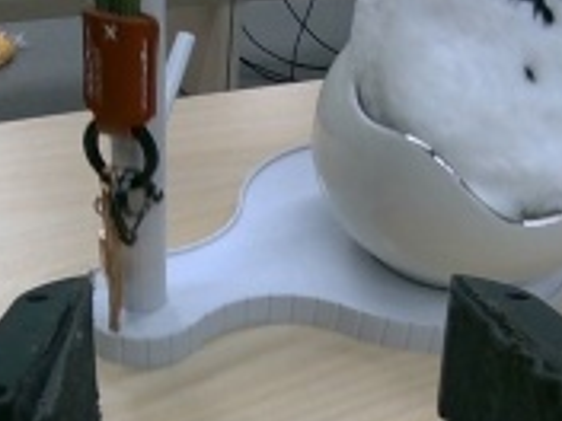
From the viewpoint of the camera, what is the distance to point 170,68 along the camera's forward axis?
26.1 cm

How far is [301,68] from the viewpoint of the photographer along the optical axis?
2060 mm

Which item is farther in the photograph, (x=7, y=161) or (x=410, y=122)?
(x=7, y=161)

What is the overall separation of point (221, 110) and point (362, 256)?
193 millimetres

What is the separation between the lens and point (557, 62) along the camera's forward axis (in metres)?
0.275

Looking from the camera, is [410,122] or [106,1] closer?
[106,1]

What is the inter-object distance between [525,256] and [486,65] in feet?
0.239

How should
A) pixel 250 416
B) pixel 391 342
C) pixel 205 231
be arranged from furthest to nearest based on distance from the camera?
pixel 205 231 → pixel 391 342 → pixel 250 416

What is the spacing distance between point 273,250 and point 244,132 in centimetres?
14.9

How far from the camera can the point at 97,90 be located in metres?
0.210

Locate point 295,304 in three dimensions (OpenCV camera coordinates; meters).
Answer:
(0.006, 0.041, 0.295)

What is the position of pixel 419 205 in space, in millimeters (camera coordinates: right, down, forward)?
(50, -1, 262)

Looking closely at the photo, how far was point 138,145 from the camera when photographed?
22.6 cm

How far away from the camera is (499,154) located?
0.262 metres

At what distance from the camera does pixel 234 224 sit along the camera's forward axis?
1.098 ft

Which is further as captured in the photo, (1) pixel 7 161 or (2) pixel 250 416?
(1) pixel 7 161

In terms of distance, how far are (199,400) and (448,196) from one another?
0.388 ft

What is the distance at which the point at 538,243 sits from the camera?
267 millimetres

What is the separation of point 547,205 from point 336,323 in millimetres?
94

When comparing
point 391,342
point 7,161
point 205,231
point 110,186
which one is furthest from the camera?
point 7,161

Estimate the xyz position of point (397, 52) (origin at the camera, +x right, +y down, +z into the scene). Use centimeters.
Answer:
(4.1, -5.7, 26.2)

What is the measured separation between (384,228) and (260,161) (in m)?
0.156

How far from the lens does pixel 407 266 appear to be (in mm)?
290
